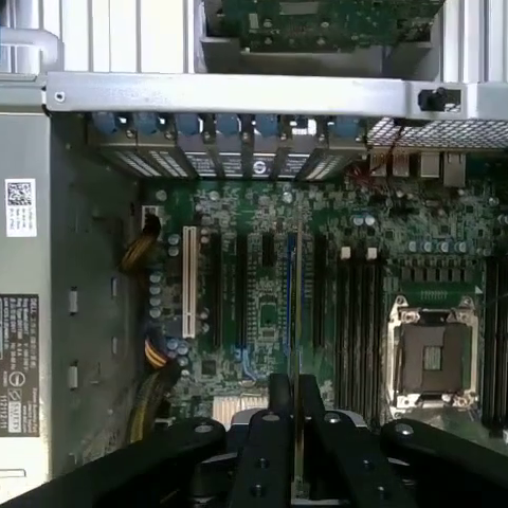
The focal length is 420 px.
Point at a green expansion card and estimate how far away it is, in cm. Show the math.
Position in the image: (267, 25)
Edge pixels: (222, 26), (430, 26)
Size in pixels = 430 - 222 = 208 px
Physical size ≈ 15.0 cm
Depth = focal length × physical size / size in pixels = 420 × 15.0 / 208 = 30.3 cm
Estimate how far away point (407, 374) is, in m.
0.340
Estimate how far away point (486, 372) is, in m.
0.342
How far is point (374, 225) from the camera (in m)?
0.338
